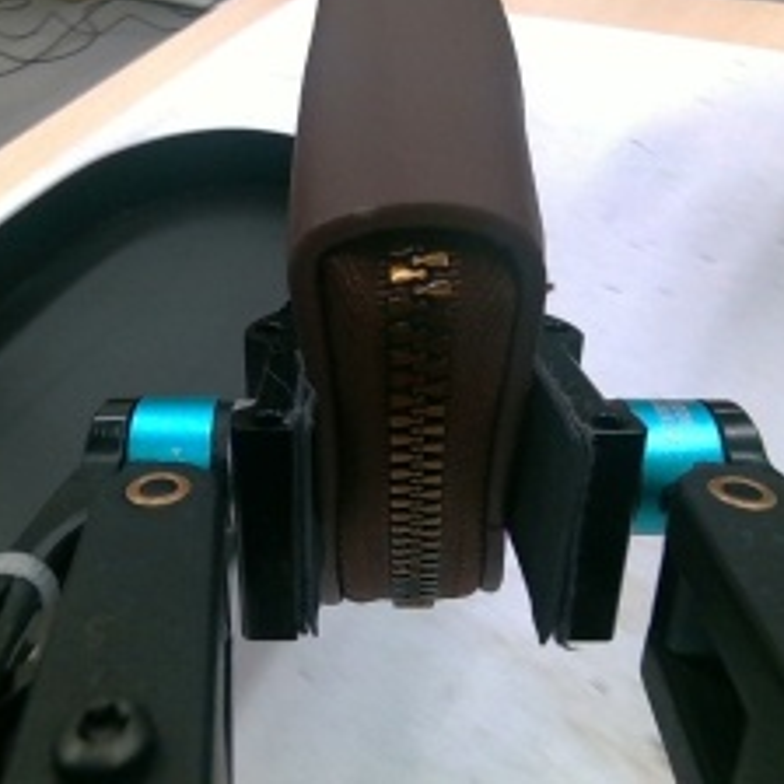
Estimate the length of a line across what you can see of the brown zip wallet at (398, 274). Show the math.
True size ~ 2.5 cm
Edges: (292, 274), (544, 274)
Size in the image = 544 - 292 = 252 px
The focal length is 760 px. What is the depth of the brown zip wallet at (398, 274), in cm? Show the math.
Depth = focal length * true size / size in the image = 760 * 2.5 / 252 = 7.5 cm
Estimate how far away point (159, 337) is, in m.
0.288
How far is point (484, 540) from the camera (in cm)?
9.5
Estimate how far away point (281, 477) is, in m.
0.079
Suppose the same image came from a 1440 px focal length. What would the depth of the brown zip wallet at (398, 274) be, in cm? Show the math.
Depth = focal length * true size / size in the image = 1440 * 2.5 / 252 = 14.3 cm
